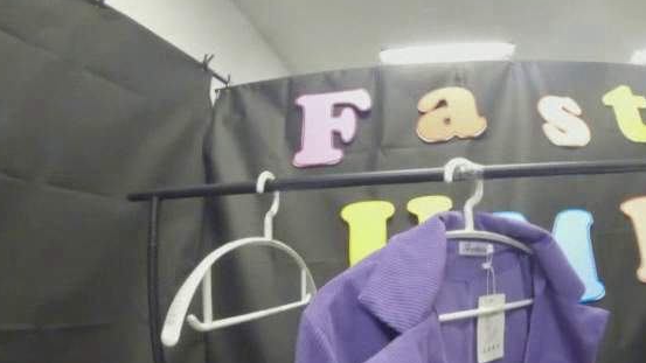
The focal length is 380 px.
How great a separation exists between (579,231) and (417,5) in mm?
2217

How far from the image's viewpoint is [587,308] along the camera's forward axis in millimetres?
360

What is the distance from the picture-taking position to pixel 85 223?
917mm

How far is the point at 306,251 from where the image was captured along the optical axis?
116.4 centimetres

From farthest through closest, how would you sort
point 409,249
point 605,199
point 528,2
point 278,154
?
point 528,2 → point 278,154 → point 605,199 → point 409,249

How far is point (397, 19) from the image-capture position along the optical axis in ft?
8.40

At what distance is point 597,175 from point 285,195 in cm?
102.1

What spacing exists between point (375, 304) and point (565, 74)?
1331 mm

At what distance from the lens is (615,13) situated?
1784mm

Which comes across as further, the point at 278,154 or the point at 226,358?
the point at 278,154

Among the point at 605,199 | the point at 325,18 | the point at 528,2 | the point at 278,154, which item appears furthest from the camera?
the point at 325,18

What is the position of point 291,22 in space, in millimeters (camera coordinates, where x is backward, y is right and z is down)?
(-2679, -271, -1410)

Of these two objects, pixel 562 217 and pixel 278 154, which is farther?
pixel 278 154

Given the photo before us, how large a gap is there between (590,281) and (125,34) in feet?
5.75

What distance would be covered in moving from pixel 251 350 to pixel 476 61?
1.44 meters

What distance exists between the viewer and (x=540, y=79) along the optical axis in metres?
1.16

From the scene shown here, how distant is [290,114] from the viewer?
1.43 metres

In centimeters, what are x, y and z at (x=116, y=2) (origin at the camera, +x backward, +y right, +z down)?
(-123.6, -89.5, -86.9)

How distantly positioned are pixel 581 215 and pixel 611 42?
2.38 m

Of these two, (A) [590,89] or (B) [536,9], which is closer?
(A) [590,89]

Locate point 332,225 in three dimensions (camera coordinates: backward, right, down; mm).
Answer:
(-1179, 29, 160)

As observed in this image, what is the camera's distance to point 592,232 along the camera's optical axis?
2.714 feet

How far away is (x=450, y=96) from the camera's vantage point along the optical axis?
50.19 inches
